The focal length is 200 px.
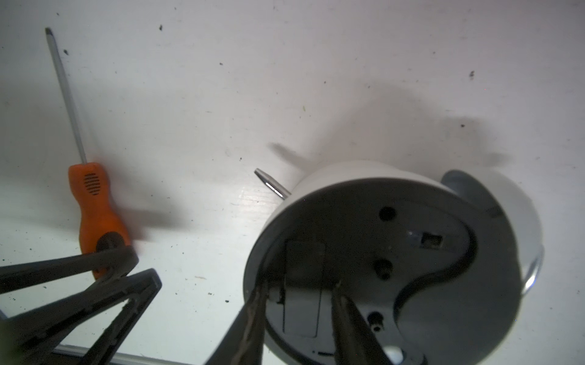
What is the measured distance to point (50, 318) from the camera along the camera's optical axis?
0.295ft

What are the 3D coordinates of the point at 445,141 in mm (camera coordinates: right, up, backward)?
(85, 21, -115)

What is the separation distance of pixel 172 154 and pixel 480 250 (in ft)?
0.54

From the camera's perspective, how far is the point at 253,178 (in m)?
0.13

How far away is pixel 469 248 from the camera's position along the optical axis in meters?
0.08

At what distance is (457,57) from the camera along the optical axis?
0.10m

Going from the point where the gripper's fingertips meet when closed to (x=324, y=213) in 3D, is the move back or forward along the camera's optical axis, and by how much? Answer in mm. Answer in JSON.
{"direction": "back", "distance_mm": 19}

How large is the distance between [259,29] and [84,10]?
96 millimetres

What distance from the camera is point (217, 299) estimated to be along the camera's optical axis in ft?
0.59

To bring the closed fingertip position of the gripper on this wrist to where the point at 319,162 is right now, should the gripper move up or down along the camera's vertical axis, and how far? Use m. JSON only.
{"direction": "up", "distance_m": 0.061}

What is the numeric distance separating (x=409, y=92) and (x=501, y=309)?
0.10 m

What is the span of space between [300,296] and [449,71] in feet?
0.41

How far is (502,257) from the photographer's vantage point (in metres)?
0.07

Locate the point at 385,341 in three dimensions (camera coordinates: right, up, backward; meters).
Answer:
(0.043, -0.070, -0.096)

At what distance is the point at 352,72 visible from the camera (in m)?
0.11

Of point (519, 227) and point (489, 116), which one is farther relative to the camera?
point (519, 227)

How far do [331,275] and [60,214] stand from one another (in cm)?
21.7

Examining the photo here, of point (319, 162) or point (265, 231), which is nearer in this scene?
point (265, 231)

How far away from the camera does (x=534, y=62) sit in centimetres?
9.8

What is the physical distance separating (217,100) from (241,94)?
0.01 meters

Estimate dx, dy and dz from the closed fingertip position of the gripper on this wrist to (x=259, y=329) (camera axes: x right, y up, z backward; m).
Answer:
(-0.014, -0.004, 0.014)

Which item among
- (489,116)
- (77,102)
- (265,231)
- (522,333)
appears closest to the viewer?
(265,231)

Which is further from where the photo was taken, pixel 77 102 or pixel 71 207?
pixel 71 207

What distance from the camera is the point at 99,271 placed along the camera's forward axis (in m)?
0.15

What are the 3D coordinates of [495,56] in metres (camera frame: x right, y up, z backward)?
(0.098, 0.057, -0.099)

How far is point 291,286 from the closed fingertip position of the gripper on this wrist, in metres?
0.01

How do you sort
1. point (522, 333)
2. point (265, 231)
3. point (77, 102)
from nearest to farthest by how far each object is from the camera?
point (265, 231), point (77, 102), point (522, 333)
